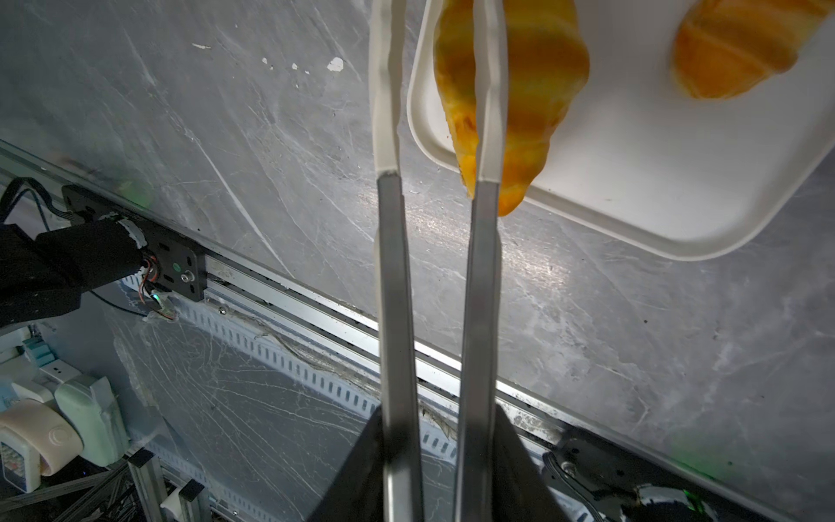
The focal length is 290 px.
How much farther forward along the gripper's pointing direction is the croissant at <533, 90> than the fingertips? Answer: approximately 7.9 centimeters
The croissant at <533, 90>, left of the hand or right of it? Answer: right
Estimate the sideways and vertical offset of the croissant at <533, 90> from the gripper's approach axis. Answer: 4.3 centimeters to the right, 8.9 centimeters up
